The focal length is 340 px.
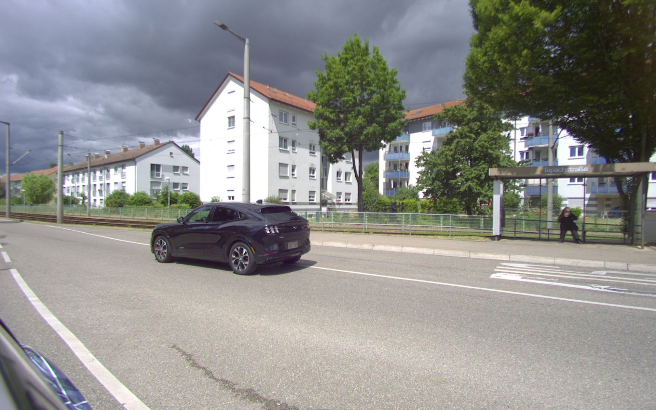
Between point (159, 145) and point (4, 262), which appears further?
point (159, 145)

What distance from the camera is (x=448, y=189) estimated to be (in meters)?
25.1

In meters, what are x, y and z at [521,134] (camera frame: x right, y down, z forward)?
(23.54, -8.02, 40.46)

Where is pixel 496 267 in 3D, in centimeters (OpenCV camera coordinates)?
(408, 146, 803)

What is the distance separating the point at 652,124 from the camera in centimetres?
1041

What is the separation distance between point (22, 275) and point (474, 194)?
80.0 ft

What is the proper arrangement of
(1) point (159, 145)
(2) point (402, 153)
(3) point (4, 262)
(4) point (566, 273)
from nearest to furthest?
(4) point (566, 273) < (3) point (4, 262) < (2) point (402, 153) < (1) point (159, 145)

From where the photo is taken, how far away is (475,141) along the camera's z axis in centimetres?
2582

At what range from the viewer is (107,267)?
27.4ft

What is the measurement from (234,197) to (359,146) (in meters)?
16.9

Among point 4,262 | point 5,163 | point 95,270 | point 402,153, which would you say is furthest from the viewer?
point 402,153

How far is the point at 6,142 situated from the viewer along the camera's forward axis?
3459cm

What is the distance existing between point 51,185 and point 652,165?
95497mm

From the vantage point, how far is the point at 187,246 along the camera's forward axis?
8.38 meters

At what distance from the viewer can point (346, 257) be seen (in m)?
9.59

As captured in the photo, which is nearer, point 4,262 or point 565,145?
point 4,262

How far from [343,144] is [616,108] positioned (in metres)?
17.6

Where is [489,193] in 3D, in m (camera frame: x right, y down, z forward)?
(11.49, -0.69, 23.52)

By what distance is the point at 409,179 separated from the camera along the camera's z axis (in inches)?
2029

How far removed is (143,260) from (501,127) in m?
26.2

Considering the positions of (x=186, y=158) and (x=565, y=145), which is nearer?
(x=565, y=145)

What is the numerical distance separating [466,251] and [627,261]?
3.53 metres

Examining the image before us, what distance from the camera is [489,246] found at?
10.6m
